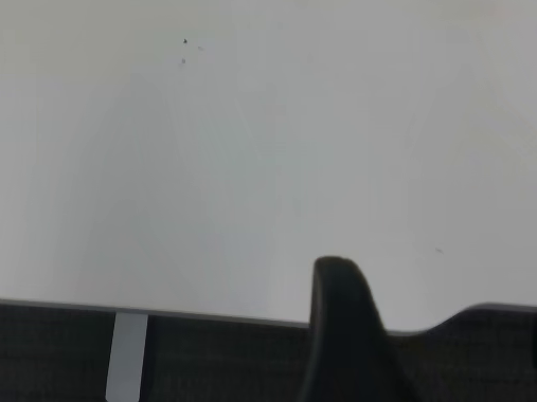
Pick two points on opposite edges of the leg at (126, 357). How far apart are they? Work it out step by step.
Actual span ≈ 6.0 cm
Edge pixels: (110, 356), (142, 359)
Apparent span = √((142 - 110)² + (359 - 356)²) = 32 px
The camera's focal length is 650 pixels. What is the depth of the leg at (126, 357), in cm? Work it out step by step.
Depth = focal length · actual span / apparent span = 650 · 6.0 / 32 = 121.9 cm
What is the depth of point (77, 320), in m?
1.269
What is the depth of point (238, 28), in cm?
57.0
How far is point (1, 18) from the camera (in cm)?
57.3
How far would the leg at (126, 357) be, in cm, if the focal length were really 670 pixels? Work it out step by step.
Depth = focal length · actual span / apparent span = 670 · 6.0 / 32 = 125.6 cm
